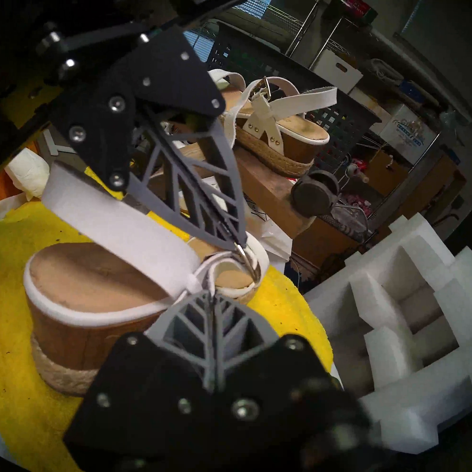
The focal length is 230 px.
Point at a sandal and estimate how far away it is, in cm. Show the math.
Pixel: (274, 130)
Opposite edges: (259, 159), (274, 77)
Span in pixels = sqrt((274 - 259)**2 + (159 - 77)**2) = 83 px
Real span ~ 10.4 cm
Depth = focal length * real span / span in pixels = 230 * 10.4 / 83 = 28.8 cm
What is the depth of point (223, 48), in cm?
56.5
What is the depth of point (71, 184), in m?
0.084
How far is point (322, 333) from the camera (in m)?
0.289
